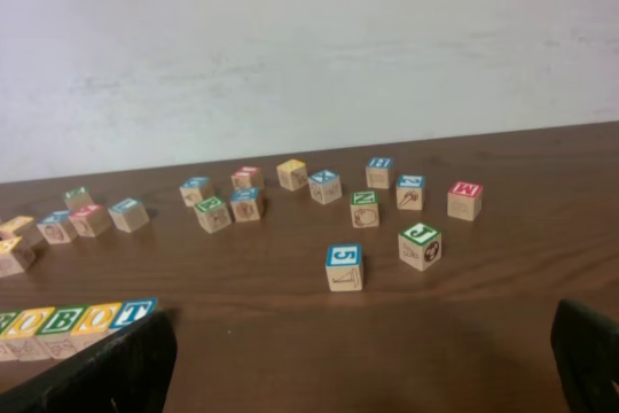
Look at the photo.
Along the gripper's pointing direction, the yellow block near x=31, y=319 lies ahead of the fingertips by 16.6 cm.
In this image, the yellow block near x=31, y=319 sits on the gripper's left.
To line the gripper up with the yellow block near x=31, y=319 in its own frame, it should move 27.1 cm to the left and 14.4 cm down.
